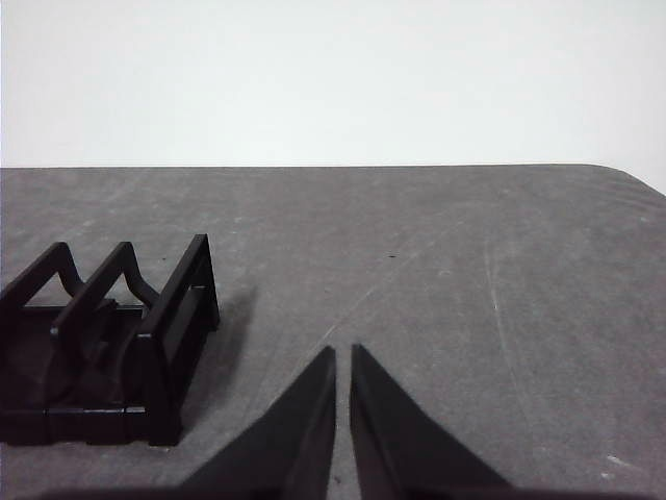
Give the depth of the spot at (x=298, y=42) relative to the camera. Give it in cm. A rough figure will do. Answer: 65 centimetres
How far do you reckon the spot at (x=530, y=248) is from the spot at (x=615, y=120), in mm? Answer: 363 millimetres
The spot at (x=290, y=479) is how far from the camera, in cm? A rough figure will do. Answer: 7 centimetres
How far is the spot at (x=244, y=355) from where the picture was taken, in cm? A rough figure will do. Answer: 34 centimetres
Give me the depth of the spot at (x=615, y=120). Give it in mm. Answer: 708 millimetres
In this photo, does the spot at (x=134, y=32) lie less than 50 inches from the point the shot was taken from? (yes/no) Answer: yes
